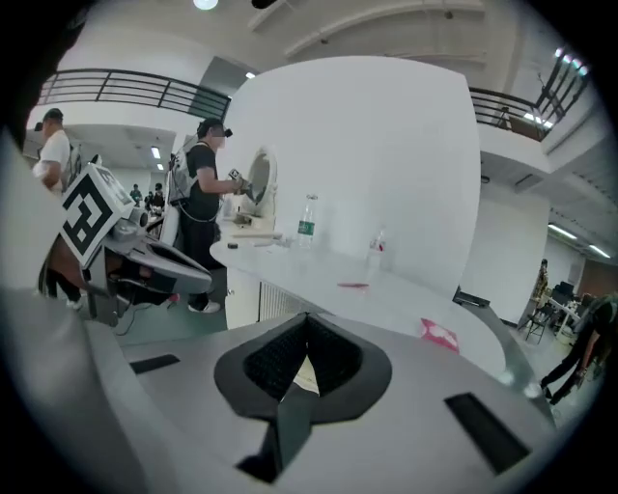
Q1. Need depth of the point at column 352, row 195 from the camera. [inches]
A1. roughly 31.2 in

Q2. Measure how far the point at column 267, row 172 and the point at column 269, row 227 are from each other. [inches]
A2. roughly 21.7 in

Q3. Compare the point at column 344, row 119 with the point at column 269, row 227: which one is closer to the camera?
A3. the point at column 344, row 119

